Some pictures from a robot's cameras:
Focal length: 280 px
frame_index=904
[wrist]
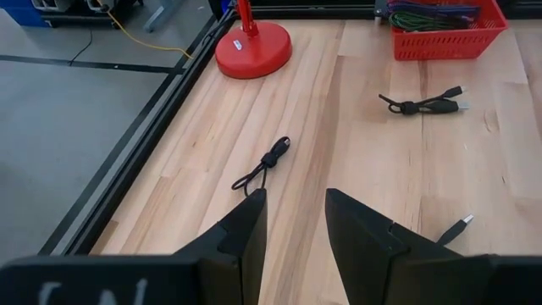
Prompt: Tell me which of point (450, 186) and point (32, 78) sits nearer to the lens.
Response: point (450, 186)

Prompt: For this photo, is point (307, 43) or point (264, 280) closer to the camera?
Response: point (264, 280)

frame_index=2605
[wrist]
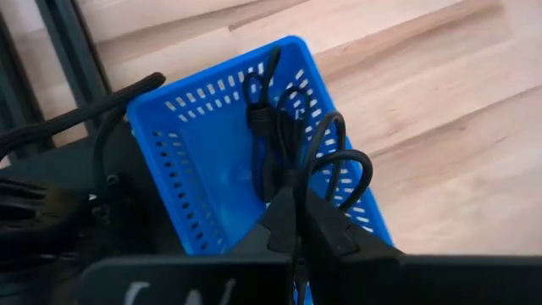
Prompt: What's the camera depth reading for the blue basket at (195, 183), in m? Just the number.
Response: 0.21

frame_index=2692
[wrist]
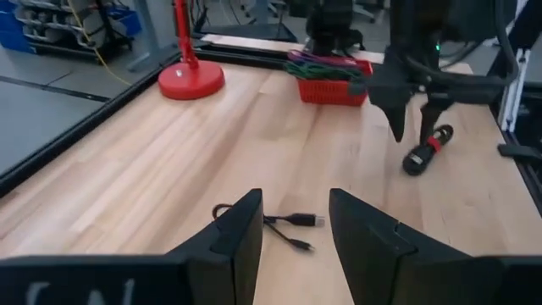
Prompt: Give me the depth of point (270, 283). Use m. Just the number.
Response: 0.30

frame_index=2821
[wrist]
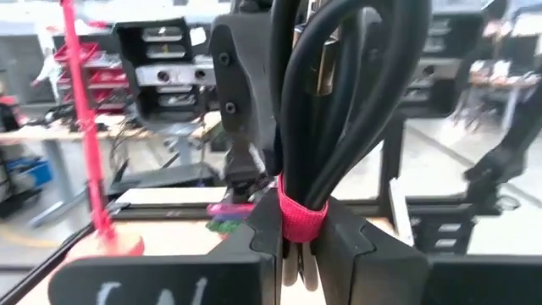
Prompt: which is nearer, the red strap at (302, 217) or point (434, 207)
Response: red strap at (302, 217)

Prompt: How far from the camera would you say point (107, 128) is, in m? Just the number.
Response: 1.98

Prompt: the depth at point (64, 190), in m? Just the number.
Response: 2.58

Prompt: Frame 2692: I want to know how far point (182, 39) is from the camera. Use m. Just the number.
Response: 0.57

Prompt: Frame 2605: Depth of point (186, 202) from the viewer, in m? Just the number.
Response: 0.18

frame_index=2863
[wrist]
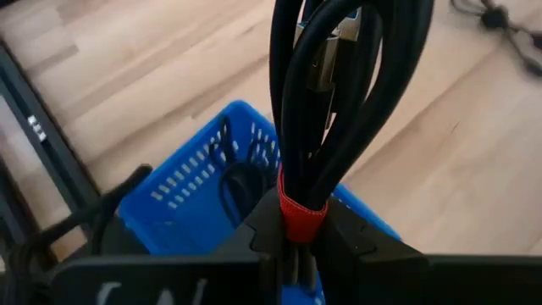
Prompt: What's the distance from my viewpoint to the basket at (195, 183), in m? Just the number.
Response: 0.23

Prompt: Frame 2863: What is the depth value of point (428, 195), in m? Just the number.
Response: 0.24

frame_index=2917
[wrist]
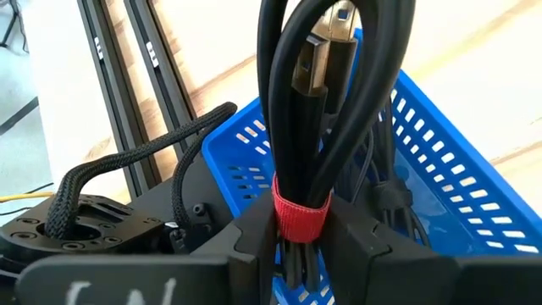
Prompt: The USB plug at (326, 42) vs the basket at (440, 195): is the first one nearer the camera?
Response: Yes.

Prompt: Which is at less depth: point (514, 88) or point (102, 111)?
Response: point (514, 88)

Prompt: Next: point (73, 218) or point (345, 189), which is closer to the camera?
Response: point (73, 218)

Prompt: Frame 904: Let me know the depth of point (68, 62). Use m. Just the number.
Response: 2.36

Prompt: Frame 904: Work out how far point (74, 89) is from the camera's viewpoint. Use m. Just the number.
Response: 2.10

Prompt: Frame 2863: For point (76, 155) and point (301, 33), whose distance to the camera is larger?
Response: point (76, 155)

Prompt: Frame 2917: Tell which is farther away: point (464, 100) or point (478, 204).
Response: point (464, 100)

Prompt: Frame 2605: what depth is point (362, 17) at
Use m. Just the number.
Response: 0.23

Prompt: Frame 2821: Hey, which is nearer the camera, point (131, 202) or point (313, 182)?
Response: point (313, 182)

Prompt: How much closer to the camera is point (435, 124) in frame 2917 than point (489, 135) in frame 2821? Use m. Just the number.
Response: 3.87

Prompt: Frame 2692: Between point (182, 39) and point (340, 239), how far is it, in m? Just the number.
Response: 0.59

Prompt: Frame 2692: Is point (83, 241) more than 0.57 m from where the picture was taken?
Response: No.

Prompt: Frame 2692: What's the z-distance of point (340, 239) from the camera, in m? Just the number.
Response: 0.09

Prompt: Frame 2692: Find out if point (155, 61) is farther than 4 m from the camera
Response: No.

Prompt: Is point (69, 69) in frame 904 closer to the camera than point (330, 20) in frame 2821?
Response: No.

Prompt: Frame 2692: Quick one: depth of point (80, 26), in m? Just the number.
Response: 2.40

